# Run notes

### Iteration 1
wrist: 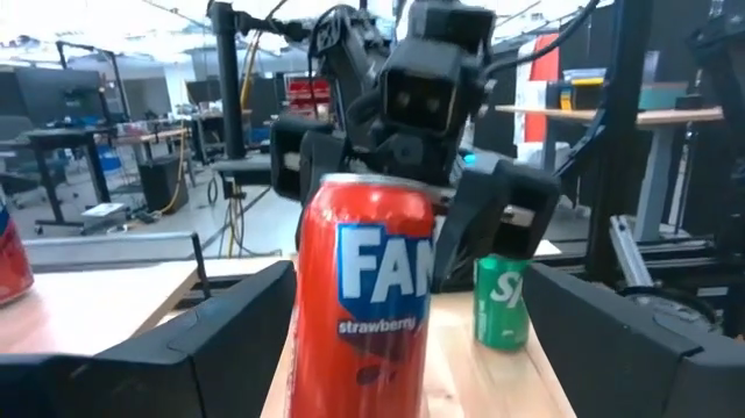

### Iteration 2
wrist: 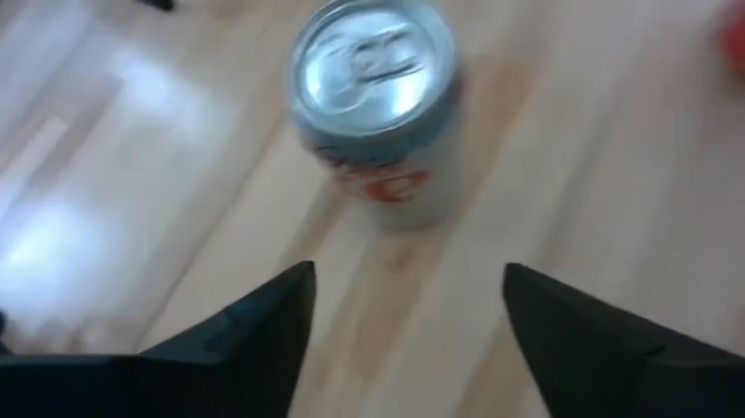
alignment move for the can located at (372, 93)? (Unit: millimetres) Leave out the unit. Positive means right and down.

(-11, -50)

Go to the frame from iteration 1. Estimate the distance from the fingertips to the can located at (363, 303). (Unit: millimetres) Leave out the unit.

49

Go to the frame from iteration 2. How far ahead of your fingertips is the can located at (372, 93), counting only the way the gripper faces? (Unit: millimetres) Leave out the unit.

33

